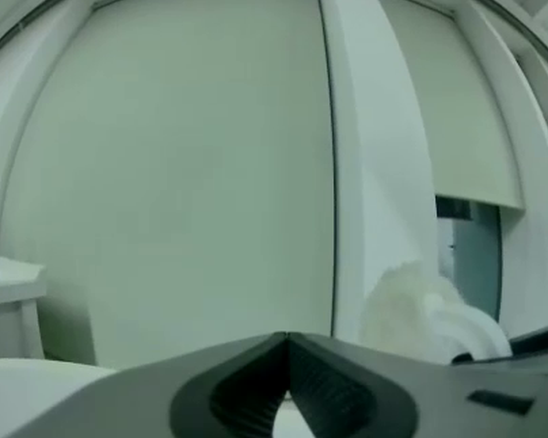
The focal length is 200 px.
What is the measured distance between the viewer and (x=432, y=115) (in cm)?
75.0

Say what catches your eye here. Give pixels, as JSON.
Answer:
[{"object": "duster", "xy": [419, 308]}]

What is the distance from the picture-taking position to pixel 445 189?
0.689 metres

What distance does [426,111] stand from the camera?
29.82 inches

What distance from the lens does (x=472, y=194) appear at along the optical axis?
0.599 m
